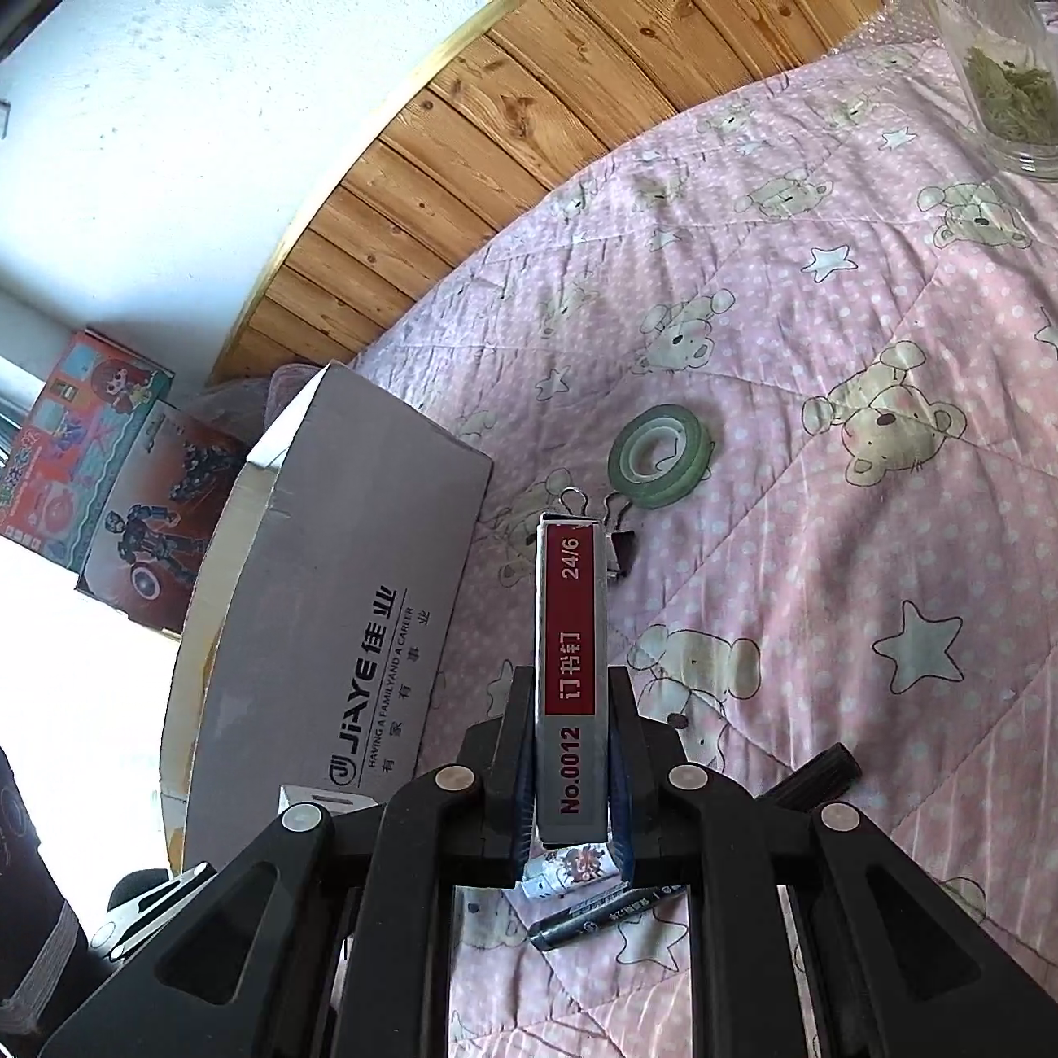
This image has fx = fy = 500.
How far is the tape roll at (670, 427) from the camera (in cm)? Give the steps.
True span ≈ 4.7 cm
Edge pixels: (630, 498), (691, 412)
Span in pixels = √((691 − 630)² + (498 − 412)²) = 105 px
Depth = focal length × true span ÷ span in pixels = 500 × 4.7 ÷ 105 = 22.4 cm
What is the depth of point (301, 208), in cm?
48.4
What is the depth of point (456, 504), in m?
0.29
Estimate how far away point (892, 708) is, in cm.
11.8
